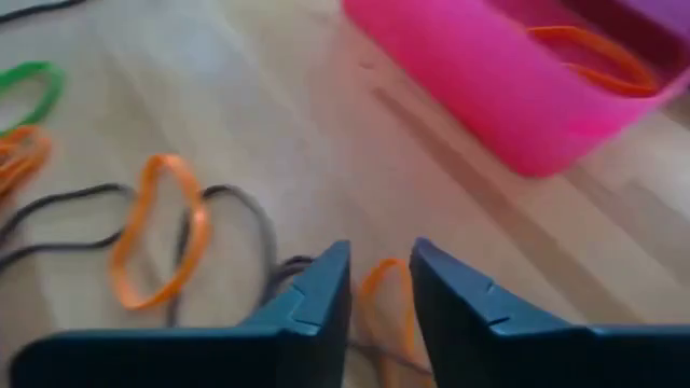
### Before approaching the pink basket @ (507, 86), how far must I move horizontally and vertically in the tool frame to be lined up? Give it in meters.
0.049 m right / 0.047 m up

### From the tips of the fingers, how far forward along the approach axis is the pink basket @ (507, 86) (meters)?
about 0.045 m

